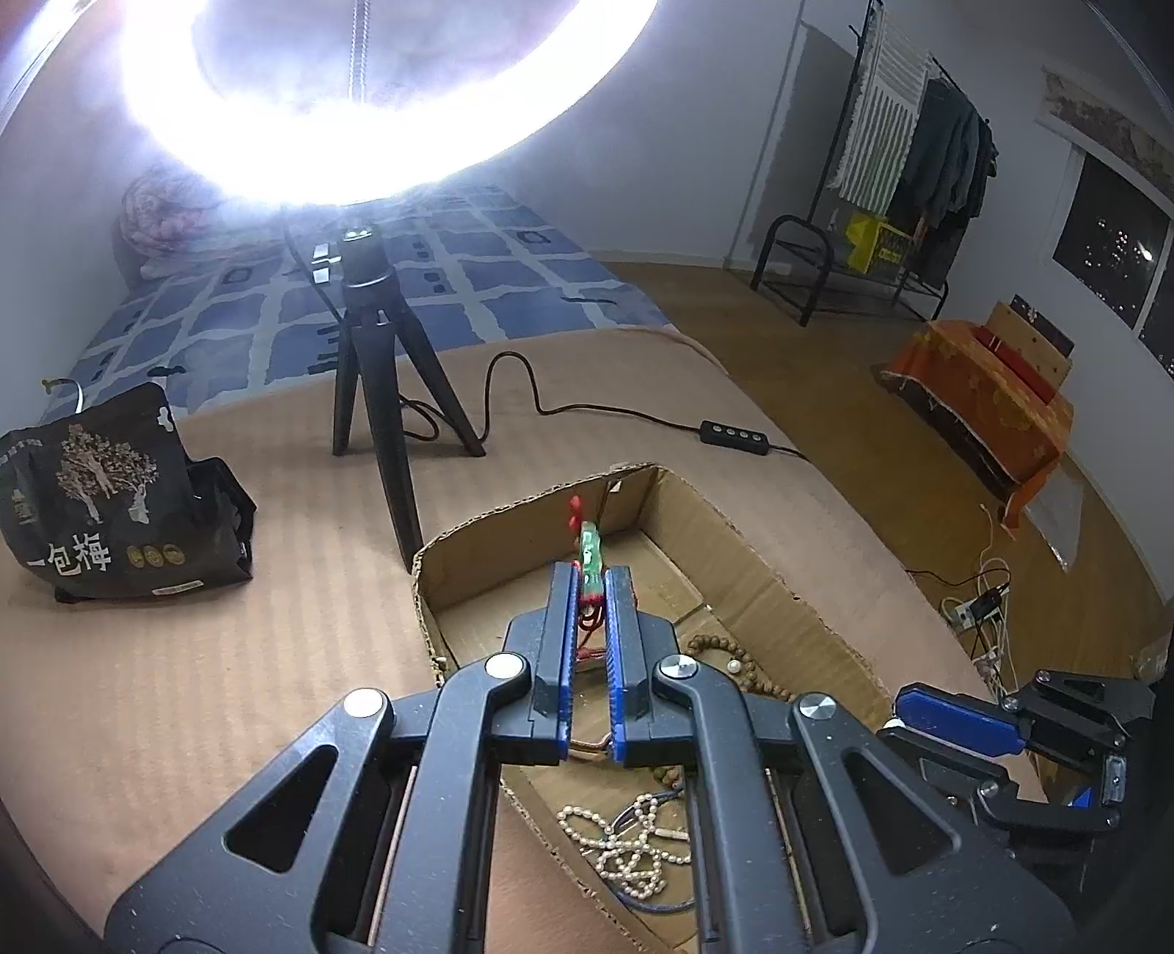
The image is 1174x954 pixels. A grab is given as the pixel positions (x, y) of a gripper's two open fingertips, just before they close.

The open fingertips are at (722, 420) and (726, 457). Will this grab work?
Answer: Yes

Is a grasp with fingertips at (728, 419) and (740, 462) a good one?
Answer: Yes

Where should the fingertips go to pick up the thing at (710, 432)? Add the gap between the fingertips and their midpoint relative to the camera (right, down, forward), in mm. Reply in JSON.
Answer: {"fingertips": [[724, 420], [741, 461]], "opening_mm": 59, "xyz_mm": [136, -23, 414]}

